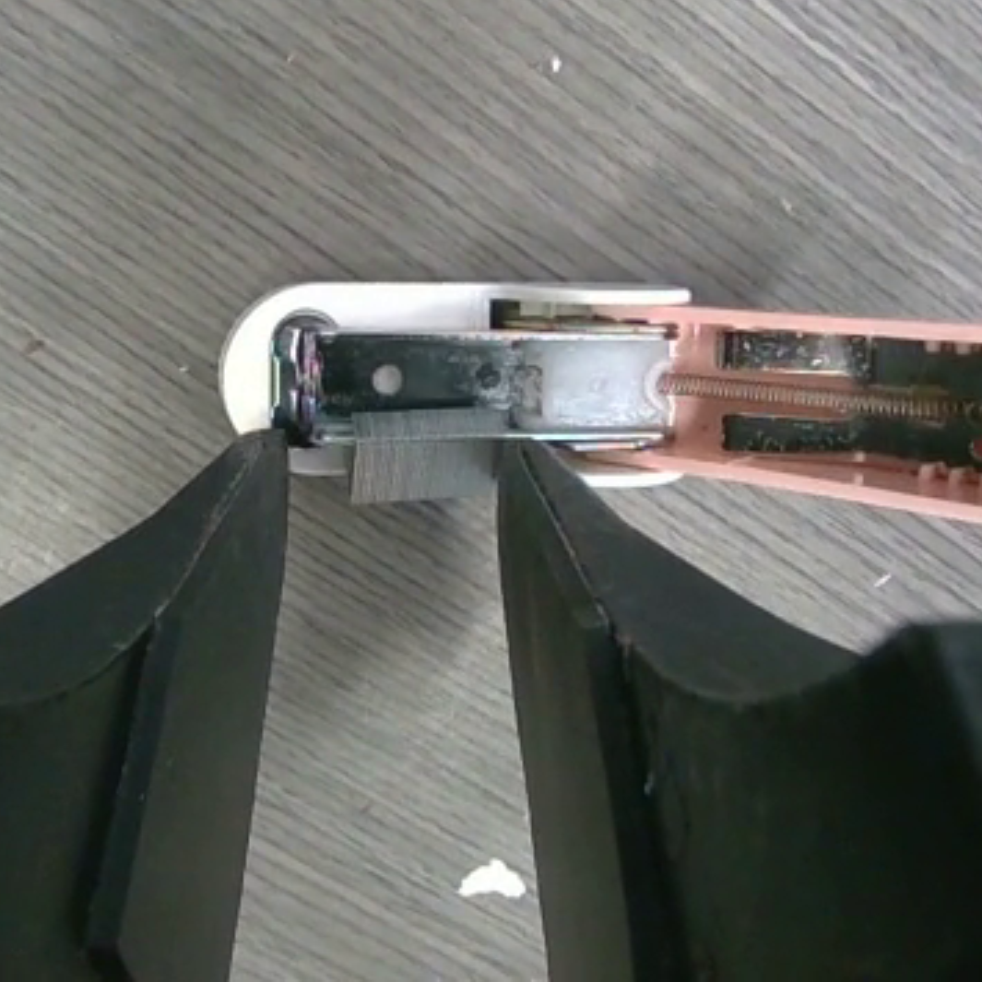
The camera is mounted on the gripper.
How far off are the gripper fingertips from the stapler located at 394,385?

11 mm

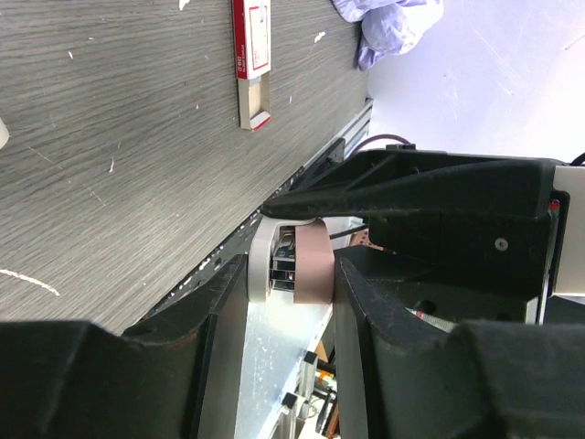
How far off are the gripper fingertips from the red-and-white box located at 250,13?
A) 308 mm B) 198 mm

B

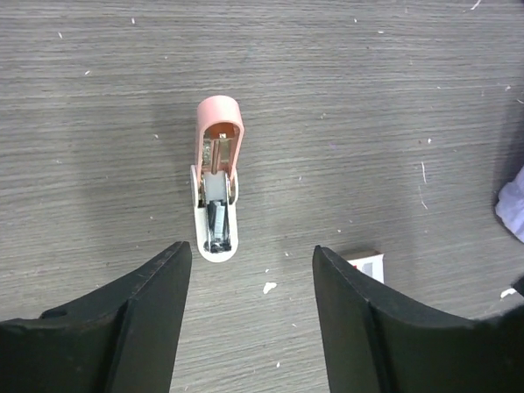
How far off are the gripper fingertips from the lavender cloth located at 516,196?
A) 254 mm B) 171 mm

A

